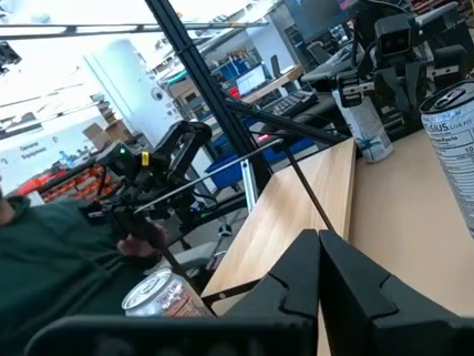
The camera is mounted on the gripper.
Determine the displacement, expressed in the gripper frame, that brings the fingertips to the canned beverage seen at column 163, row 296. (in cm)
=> left 12.6 centimeters, then down 16.3 centimeters, then forward 18.6 centimeters
